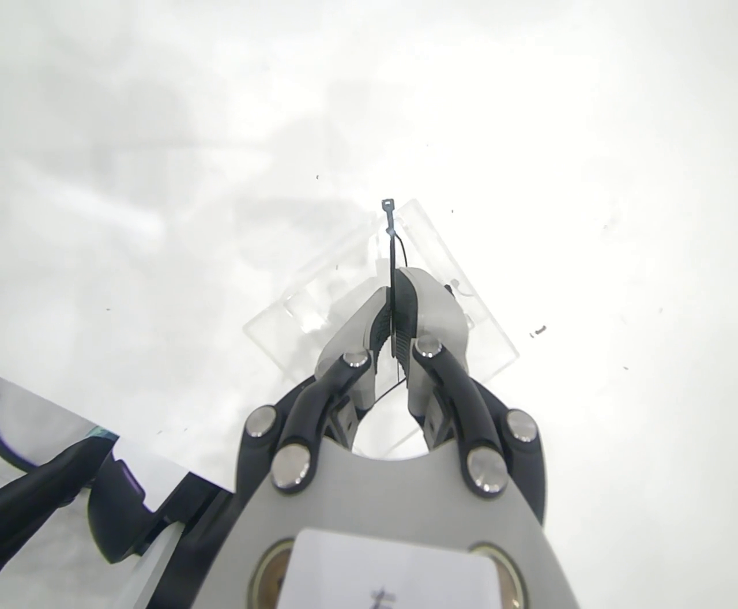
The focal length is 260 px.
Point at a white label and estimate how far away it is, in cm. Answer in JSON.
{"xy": [334, 570], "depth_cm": 4.3}
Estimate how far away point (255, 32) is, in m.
0.124
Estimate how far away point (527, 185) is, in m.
0.151
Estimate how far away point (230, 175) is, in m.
0.133
